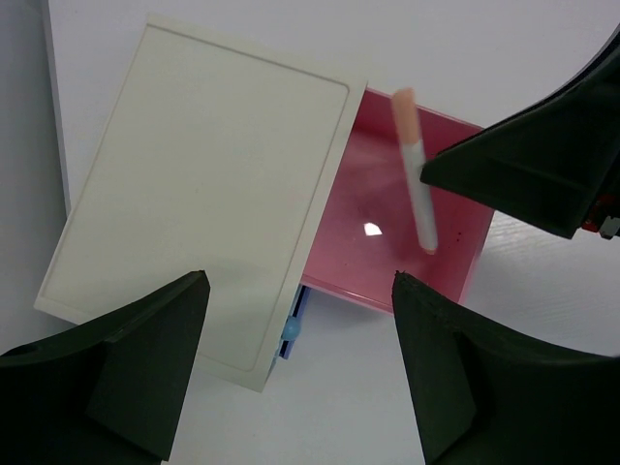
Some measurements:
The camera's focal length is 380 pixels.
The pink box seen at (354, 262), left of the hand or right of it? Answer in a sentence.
To reach the pink box seen at (354, 262), the hand has to go right.

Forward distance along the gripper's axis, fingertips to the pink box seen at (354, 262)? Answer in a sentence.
In the gripper's forward direction, the gap from the tips to the pink box seen at (354, 262) measures 4.4 inches.

